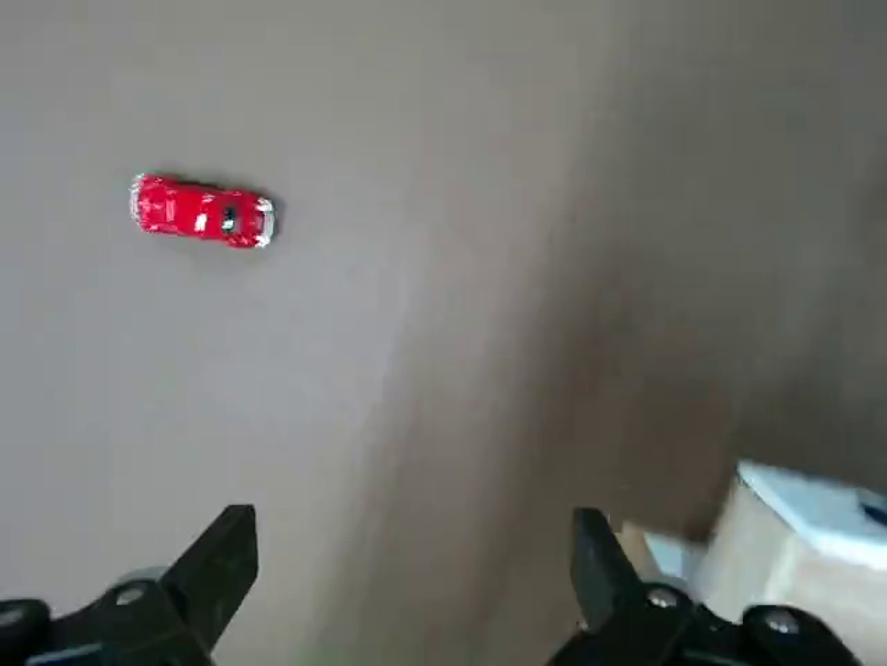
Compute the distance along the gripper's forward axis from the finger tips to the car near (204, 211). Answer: 10.1 inches
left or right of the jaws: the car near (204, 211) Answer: Left
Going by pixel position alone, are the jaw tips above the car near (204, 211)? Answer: No
